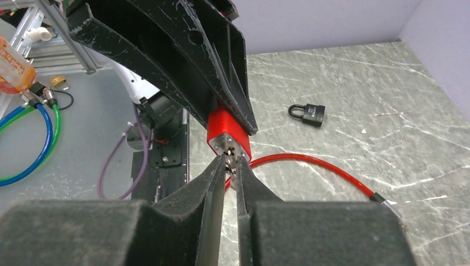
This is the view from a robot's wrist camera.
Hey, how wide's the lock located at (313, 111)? The width of the lock located at (313, 111) is 51 mm.
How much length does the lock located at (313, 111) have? Judging from the image, the lock located at (313, 111) is about 89 mm long.
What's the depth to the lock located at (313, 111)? In this image, the depth of the lock located at (313, 111) is roughly 601 mm.
